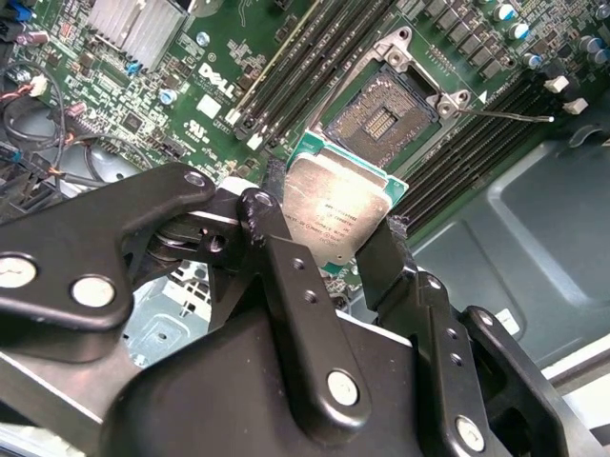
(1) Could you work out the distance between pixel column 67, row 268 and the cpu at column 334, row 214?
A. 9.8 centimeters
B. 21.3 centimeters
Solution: A.
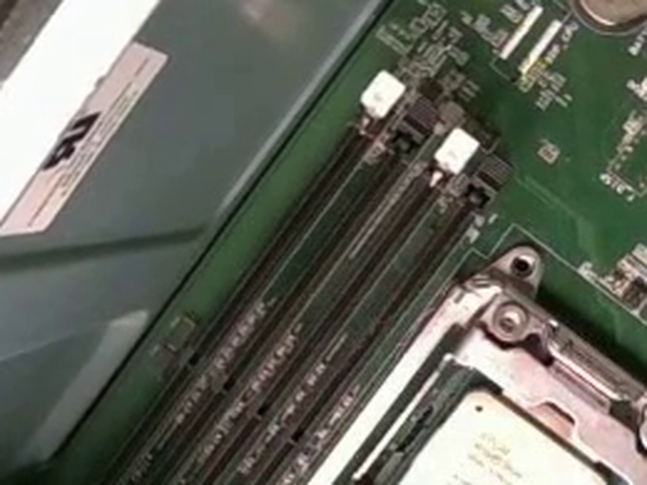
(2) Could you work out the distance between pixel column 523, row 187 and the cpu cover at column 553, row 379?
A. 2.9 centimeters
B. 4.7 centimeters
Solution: B.
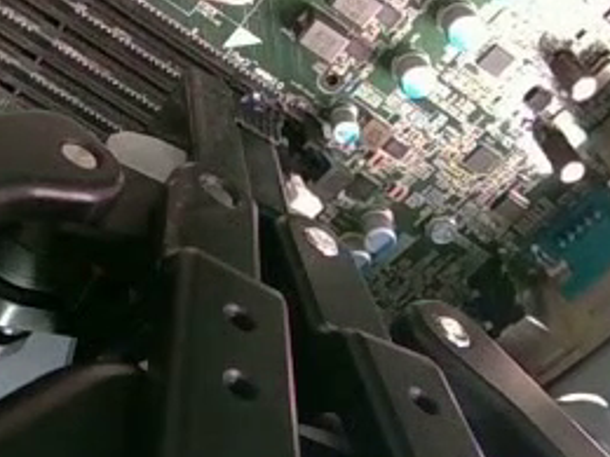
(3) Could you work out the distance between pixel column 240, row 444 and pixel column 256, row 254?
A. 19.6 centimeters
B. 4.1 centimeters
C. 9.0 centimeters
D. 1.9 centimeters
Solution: B.
